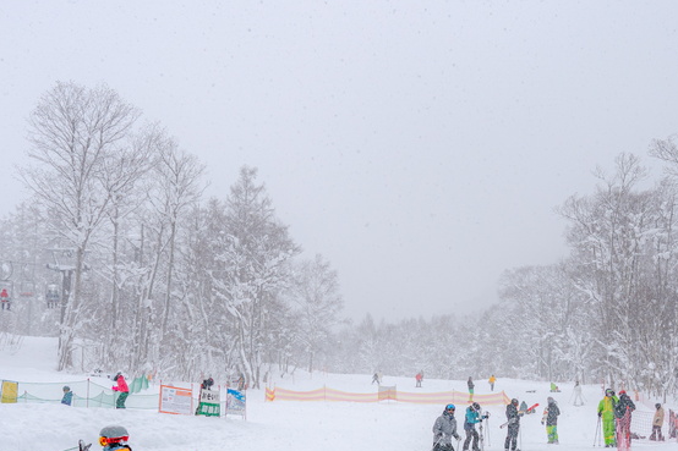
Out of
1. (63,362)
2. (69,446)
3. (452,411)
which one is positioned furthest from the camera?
(63,362)

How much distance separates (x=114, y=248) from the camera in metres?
45.8

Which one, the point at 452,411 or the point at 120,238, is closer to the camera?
the point at 452,411

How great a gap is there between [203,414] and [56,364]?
21427mm

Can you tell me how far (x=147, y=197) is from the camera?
158ft

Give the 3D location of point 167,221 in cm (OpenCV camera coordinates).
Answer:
(-980, -4, 5026)

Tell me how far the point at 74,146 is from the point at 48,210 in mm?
3696

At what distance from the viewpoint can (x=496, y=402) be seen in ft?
140

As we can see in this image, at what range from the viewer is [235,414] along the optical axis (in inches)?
1206

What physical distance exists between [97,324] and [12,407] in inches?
1492

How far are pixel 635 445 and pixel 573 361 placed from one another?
38476 mm

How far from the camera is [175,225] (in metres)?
49.1

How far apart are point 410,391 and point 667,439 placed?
2509 cm

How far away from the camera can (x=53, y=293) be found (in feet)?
158

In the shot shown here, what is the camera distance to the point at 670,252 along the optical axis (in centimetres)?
4508

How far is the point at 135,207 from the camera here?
1841 inches

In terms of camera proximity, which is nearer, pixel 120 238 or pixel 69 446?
pixel 69 446

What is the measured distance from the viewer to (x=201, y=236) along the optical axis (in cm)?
5082

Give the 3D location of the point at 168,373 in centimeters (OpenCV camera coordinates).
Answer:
(-1013, 901, 5089)

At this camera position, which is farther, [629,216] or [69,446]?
[629,216]

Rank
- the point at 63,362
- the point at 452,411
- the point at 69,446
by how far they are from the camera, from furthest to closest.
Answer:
the point at 63,362
the point at 69,446
the point at 452,411

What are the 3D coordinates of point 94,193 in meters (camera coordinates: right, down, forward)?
(-12.18, -1.43, 44.51)

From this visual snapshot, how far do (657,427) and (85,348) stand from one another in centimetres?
4575
